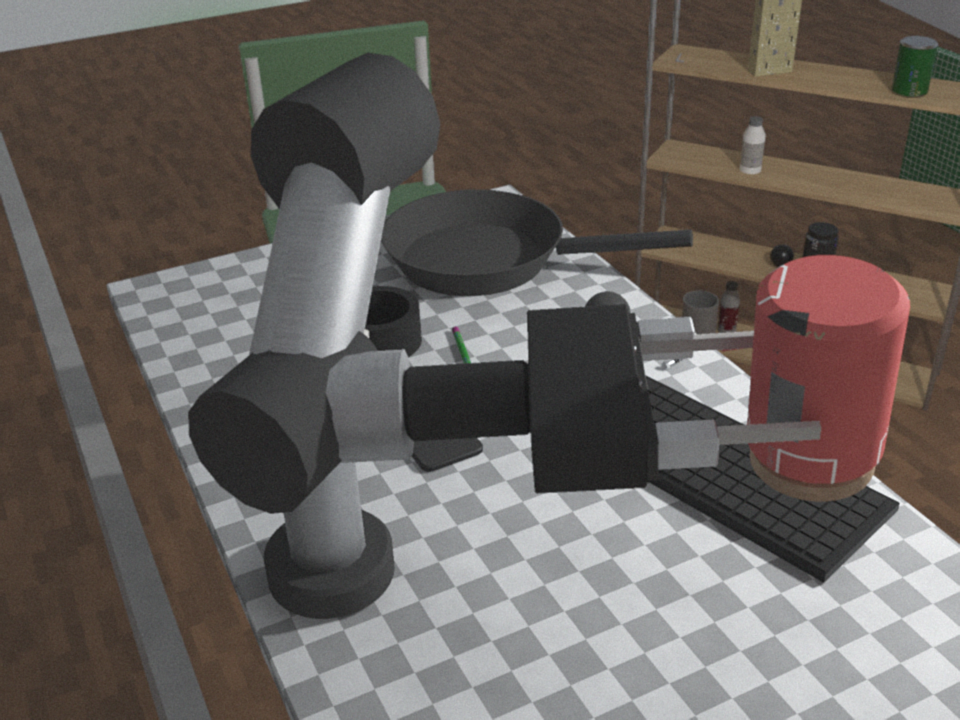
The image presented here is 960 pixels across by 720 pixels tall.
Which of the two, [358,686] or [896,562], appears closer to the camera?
[358,686]

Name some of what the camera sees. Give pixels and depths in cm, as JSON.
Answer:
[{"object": "pan", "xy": [492, 241], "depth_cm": 149.5}]

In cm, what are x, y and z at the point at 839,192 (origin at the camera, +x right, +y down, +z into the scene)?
(81.5, -38.0, 248.7)

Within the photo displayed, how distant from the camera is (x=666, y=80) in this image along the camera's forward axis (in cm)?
448.9

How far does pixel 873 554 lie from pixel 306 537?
507mm

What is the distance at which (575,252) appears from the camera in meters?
1.40

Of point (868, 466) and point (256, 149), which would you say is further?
point (256, 149)

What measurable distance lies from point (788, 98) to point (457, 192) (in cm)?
311.9

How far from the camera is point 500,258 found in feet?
4.78

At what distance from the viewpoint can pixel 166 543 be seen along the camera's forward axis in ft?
7.62

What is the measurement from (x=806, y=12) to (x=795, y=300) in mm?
5026

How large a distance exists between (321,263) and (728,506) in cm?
52.4

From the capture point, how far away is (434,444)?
3.700 feet

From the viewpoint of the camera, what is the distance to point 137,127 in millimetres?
4242

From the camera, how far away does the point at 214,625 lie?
212.8 centimetres

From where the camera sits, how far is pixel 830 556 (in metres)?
0.97

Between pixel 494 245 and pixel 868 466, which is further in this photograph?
pixel 494 245

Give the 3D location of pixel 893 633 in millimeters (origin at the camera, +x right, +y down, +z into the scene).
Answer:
(345, 228, 915)
